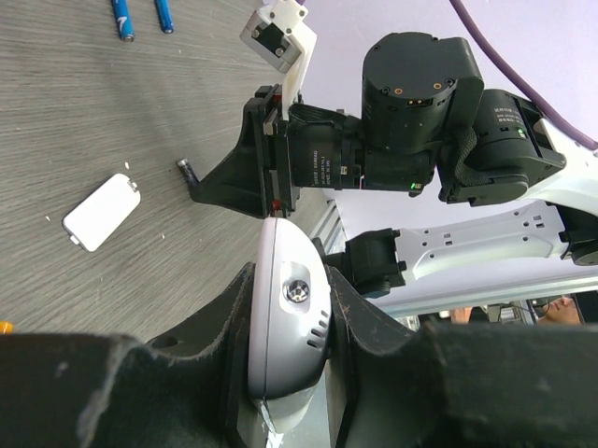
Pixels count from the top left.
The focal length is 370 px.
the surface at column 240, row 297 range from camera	4.1 in
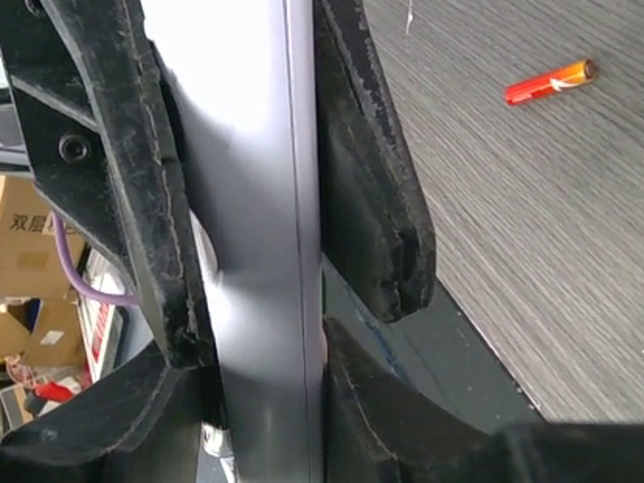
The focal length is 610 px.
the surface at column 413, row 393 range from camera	3.7 in
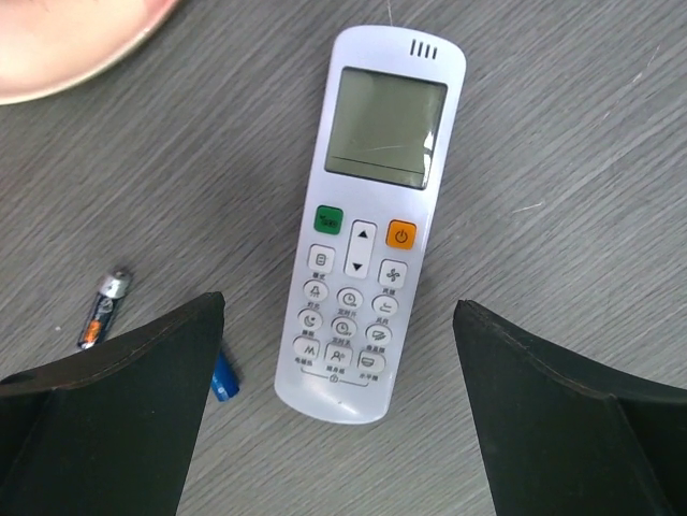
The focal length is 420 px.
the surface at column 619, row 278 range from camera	6.6 in
